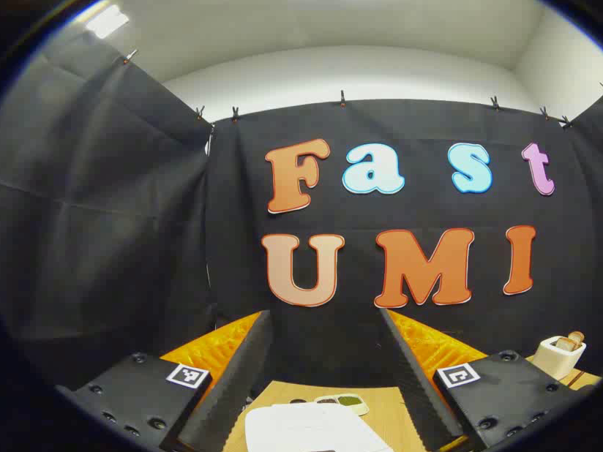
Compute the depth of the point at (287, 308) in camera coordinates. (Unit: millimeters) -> It's roughly 859 millimeters from the lens.
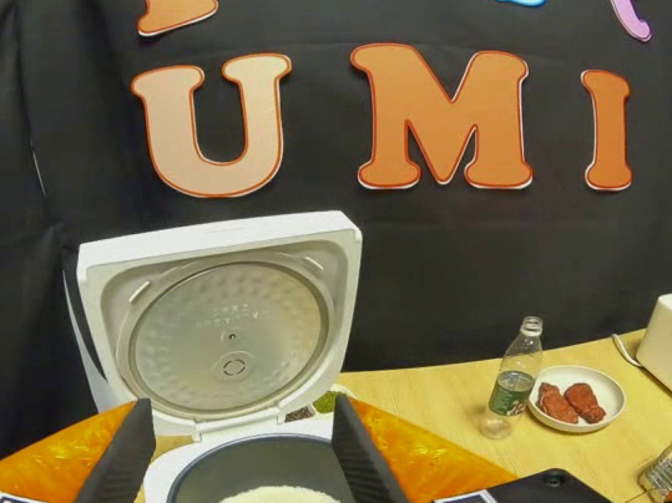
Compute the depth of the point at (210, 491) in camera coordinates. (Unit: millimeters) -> It's roughly 327 millimeters from the lens.
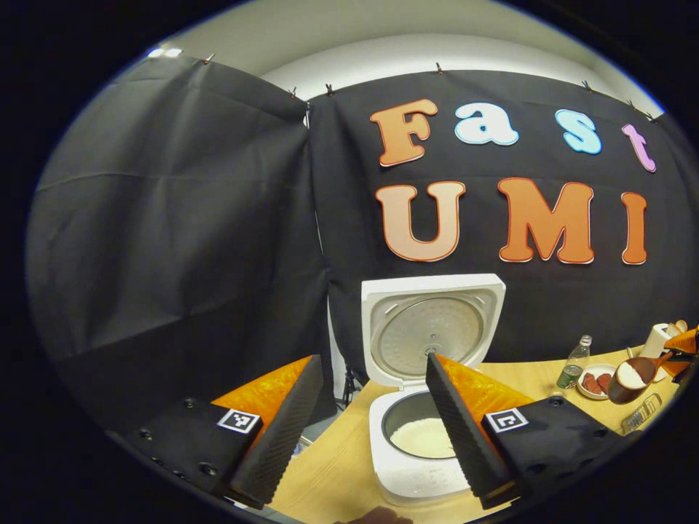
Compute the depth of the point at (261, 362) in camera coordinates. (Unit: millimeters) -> It's roughly 695 millimeters from the lens.
